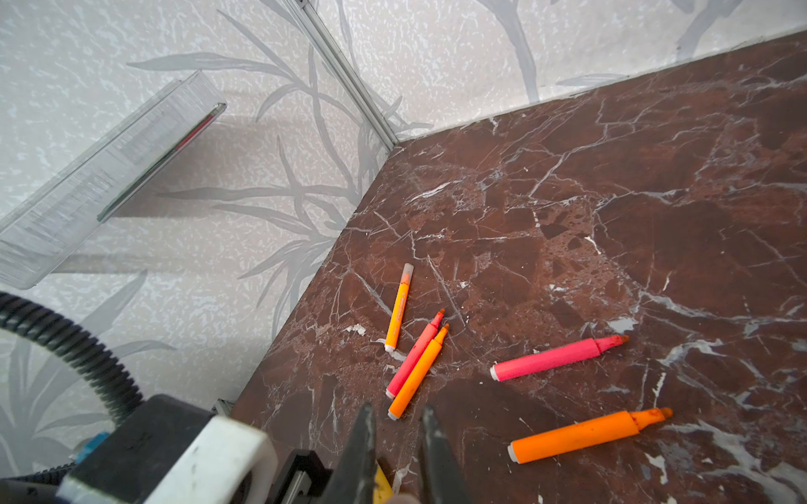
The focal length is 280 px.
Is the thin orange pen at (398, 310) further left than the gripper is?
no
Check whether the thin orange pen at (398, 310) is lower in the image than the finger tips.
no
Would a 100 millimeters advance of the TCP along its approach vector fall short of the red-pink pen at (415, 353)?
yes
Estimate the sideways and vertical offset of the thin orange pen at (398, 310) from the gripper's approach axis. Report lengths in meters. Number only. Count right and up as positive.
+0.012, -0.170
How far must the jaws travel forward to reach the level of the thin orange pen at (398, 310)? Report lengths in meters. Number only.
0.277
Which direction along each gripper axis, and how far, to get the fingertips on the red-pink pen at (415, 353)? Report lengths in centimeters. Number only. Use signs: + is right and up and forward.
+3.2, -17.8, +20.5
